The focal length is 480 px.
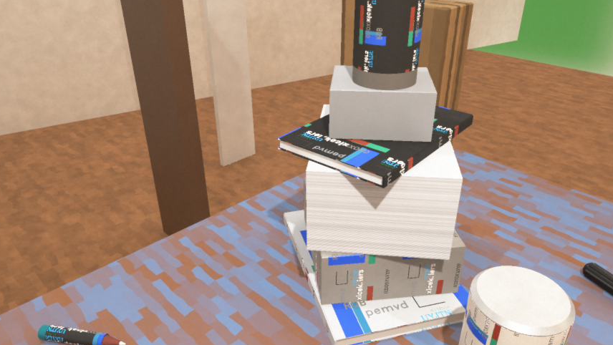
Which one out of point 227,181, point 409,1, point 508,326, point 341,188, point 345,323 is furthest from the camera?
point 227,181

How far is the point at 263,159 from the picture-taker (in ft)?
9.10

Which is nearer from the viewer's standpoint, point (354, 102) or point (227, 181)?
point (354, 102)

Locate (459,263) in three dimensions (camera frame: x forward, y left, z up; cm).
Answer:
(48.0, -15.4, -9.2)

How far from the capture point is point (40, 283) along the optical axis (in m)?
1.86

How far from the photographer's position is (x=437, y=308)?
0.48 meters

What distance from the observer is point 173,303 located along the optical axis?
0.51 metres

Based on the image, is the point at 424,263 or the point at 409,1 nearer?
the point at 409,1

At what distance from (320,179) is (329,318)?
144 millimetres

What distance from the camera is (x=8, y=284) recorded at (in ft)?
6.09

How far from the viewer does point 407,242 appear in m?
0.45

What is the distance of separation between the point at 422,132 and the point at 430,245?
0.10 m

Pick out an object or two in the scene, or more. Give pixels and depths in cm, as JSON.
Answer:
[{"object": "box", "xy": [381, 109], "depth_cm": 43.6}, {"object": "marker", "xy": [77, 336], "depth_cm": 45.5}]

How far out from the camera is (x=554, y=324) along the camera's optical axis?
33.4 cm

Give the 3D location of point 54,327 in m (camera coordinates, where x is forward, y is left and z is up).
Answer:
(0.464, 0.244, -0.150)

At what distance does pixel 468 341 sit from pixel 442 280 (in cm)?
11.7

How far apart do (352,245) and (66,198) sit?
7.606ft

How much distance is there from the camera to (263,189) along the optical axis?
2472 millimetres
